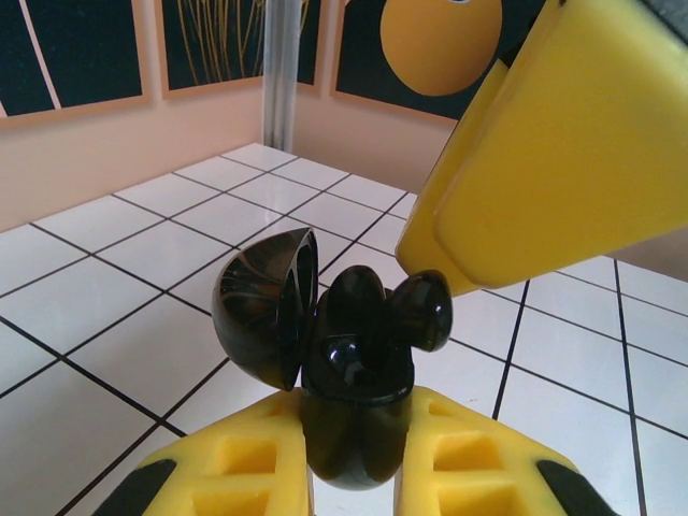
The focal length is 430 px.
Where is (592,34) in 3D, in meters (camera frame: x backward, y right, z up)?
(-0.050, 0.030, 0.027)

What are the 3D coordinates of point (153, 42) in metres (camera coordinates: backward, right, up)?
(-0.517, -0.232, 0.267)

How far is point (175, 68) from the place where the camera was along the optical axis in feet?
1.832

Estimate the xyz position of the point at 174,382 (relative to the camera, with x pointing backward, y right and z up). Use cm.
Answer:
(-31.0, -12.2, -8.9)

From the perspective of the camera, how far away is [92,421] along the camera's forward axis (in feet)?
0.903

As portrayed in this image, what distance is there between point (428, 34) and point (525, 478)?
67.7cm

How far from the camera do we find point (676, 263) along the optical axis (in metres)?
0.595

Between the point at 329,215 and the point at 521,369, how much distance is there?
30.2 centimetres

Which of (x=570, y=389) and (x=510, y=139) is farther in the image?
(x=570, y=389)

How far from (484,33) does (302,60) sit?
29.9 centimetres

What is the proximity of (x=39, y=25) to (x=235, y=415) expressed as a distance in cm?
49.4

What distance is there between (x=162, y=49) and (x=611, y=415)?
621 millimetres

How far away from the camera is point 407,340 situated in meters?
0.071

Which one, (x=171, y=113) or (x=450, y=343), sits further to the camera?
(x=171, y=113)

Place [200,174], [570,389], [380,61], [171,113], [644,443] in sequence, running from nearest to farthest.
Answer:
[644,443] → [570,389] → [171,113] → [200,174] → [380,61]

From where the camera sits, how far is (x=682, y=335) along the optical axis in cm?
44.0

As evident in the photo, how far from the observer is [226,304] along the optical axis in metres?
0.077

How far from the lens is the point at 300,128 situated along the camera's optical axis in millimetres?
782

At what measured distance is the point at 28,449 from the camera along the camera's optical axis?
25.5 centimetres

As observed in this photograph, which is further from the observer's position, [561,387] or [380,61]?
[380,61]

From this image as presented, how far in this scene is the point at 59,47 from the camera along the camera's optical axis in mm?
426

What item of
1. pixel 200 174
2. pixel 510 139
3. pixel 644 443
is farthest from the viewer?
pixel 200 174

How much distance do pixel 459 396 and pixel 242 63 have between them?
1.939 feet
